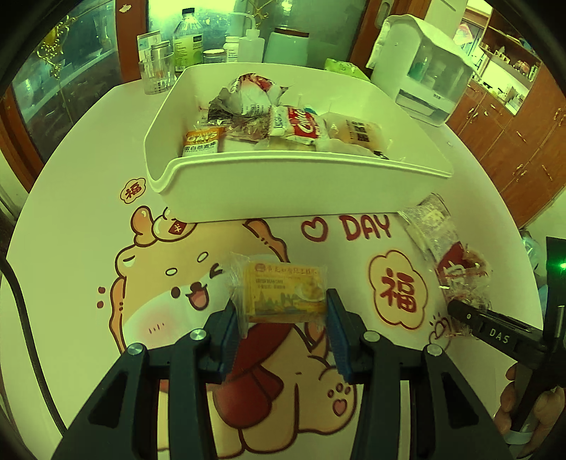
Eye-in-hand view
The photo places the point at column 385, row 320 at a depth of 7 inches.
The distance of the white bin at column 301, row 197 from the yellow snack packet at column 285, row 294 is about 4 inches.
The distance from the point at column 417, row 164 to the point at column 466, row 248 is 6 inches.
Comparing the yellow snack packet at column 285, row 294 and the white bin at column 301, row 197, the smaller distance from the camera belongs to the yellow snack packet.
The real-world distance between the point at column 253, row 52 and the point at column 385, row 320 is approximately 22 inches.
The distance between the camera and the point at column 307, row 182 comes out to 7 inches.
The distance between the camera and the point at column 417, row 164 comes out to 9 inches.
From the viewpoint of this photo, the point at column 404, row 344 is 7 inches away.
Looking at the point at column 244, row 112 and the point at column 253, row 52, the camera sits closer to the point at column 244, row 112.
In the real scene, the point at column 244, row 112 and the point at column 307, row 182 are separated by 6 inches, point to point.
